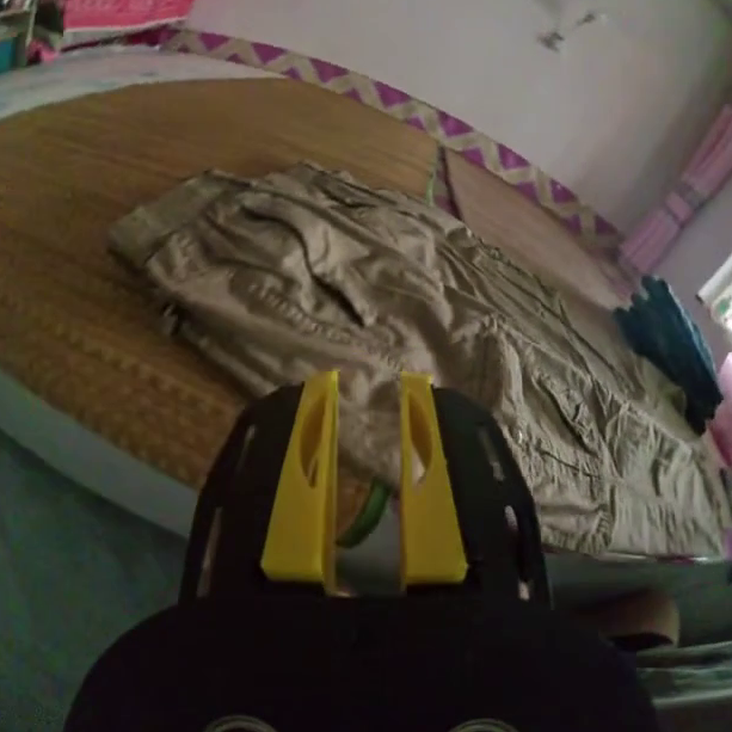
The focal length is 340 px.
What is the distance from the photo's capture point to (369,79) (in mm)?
1528

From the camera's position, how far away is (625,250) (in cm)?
181.3

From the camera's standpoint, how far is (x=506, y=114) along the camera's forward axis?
1.595m

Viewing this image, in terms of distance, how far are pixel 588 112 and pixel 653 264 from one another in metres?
1.094

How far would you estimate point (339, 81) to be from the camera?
1.537 meters

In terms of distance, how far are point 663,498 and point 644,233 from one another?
2.126 m

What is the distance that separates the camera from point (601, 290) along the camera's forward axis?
1.086m

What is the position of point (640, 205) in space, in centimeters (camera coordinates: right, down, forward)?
(198.0, -117.6, 178.0)

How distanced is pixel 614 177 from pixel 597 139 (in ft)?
1.004

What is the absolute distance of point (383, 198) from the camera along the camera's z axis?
1.684ft

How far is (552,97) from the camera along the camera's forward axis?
1.455 meters

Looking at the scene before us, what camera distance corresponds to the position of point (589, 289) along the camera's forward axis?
0.982m

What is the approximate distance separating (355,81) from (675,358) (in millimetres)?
2048

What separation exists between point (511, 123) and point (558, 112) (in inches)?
12.65

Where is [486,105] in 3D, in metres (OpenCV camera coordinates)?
(0.705, -1.558, 1.580)

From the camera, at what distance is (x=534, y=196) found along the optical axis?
192.6 cm

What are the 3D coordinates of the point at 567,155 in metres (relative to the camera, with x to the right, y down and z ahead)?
(1.295, -1.372, 1.697)
